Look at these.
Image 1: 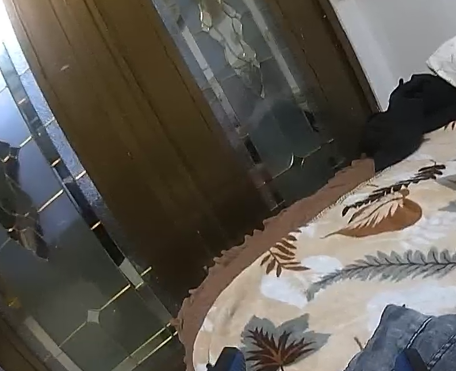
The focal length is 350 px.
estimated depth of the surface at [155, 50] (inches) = 41
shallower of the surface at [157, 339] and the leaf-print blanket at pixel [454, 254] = leaf-print blanket at pixel [454, 254]
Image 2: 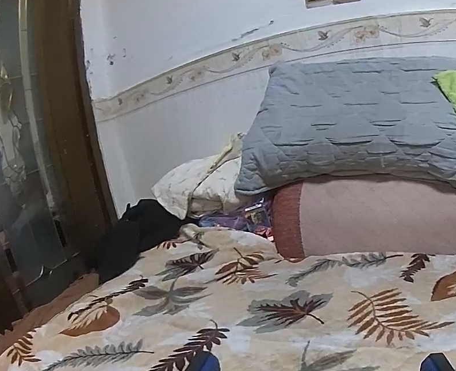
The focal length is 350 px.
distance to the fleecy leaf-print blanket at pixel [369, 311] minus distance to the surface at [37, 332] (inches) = -5
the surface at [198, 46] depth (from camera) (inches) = 48
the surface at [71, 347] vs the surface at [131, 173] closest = surface at [71, 347]
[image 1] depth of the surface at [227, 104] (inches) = 45
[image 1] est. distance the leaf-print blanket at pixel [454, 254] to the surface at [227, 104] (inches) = 35
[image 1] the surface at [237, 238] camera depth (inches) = 46
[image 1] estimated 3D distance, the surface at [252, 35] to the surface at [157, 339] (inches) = 42
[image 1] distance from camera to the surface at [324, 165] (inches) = 50
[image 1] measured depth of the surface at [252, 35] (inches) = 45
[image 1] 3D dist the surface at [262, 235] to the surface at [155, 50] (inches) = 28
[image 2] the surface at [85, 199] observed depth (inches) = 56
